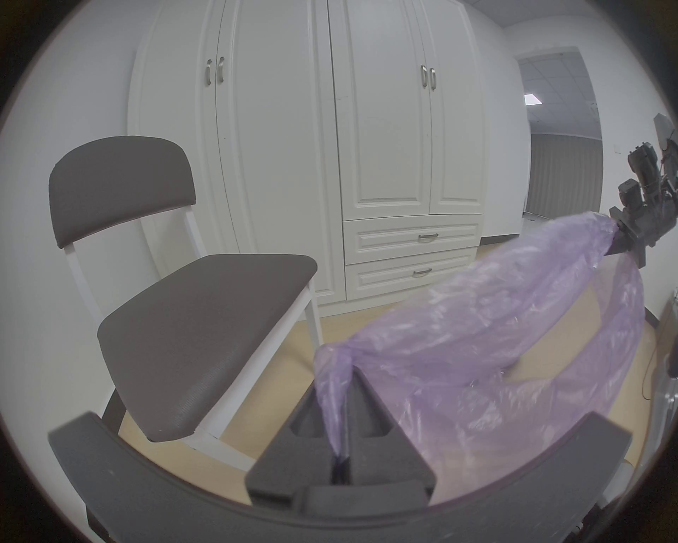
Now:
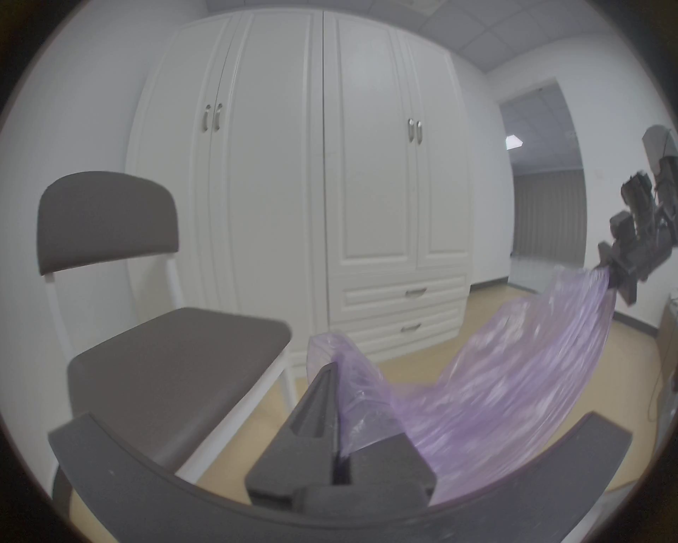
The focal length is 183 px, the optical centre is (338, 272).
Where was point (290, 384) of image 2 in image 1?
[316, 317]
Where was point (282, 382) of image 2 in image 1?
[309, 314]
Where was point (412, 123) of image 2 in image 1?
[425, 70]
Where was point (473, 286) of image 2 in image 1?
[483, 239]
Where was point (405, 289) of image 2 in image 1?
[417, 234]
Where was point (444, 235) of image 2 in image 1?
[457, 183]
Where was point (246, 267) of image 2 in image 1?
[263, 213]
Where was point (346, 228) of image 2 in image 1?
[360, 172]
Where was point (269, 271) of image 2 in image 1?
[286, 216]
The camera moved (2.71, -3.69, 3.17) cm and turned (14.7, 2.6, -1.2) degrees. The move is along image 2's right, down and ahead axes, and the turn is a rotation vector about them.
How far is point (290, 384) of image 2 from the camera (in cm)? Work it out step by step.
In image 1: (316, 317)
Lens distortion: too large to triangulate
Depth by eye ~ 36.2 cm
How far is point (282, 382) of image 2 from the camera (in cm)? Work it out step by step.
In image 1: (309, 314)
Lens distortion: too large to triangulate
Depth by eye ~ 35.7 cm
